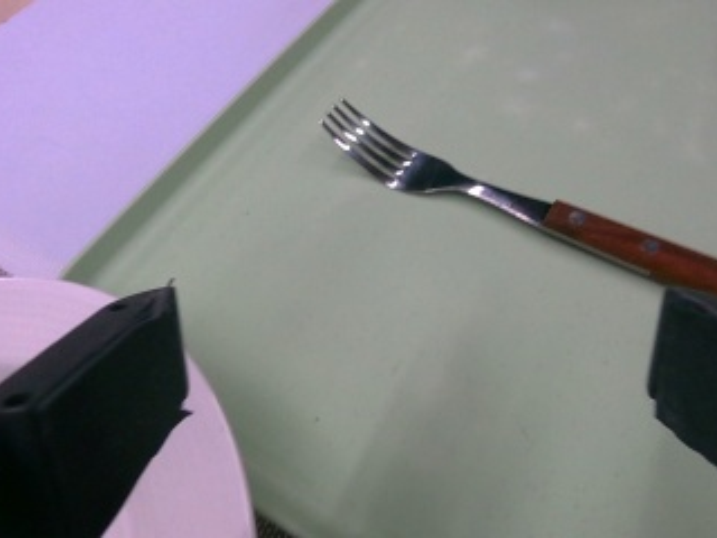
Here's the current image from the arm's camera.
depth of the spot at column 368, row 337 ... 18.6 cm
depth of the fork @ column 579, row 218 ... 19.4 cm
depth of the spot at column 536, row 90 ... 25.6 cm
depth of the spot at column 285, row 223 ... 22.3 cm
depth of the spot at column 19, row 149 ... 28.1 cm
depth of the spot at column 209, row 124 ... 24.9 cm
